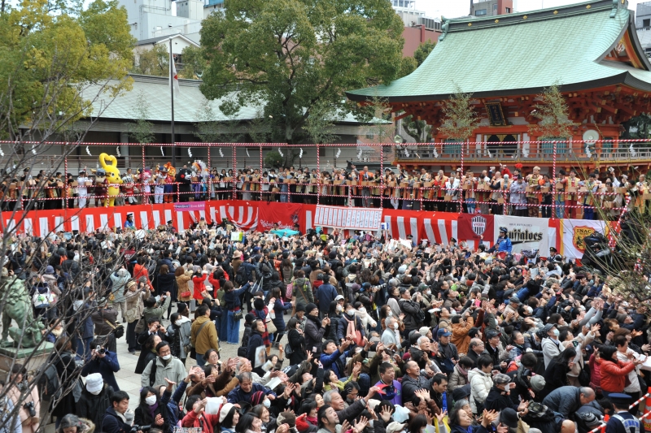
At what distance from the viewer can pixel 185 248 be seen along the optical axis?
16.3m

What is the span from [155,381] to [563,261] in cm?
1152

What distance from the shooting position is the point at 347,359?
853 centimetres

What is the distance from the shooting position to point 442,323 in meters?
9.58

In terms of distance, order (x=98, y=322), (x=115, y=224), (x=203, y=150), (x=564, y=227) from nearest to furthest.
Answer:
(x=98, y=322) → (x=564, y=227) → (x=115, y=224) → (x=203, y=150)

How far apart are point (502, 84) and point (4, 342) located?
22584 mm

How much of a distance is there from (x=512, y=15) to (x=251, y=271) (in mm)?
22900

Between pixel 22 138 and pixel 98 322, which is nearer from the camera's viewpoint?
pixel 22 138

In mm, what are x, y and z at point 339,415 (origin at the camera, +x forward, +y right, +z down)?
(6812, 150, 2102)

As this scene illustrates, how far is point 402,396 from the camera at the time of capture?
7492 millimetres

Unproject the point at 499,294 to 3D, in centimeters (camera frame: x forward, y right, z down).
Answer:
(1221, 328, 148)

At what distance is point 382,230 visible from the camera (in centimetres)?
2186

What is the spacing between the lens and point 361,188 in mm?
23156

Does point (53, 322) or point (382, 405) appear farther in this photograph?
point (382, 405)

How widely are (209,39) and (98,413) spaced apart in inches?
997

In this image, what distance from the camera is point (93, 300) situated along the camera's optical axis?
246 inches

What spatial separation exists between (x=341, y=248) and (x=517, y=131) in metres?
13.3

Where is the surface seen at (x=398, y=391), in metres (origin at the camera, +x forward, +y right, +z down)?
(7.51, 0.85, 2.04)

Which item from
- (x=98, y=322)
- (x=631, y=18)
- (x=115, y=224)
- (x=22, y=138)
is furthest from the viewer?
(x=631, y=18)

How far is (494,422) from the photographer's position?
6.77 metres

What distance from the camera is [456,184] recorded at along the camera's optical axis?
21.0 meters

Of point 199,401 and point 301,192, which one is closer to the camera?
point 199,401

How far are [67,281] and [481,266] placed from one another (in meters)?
10.8
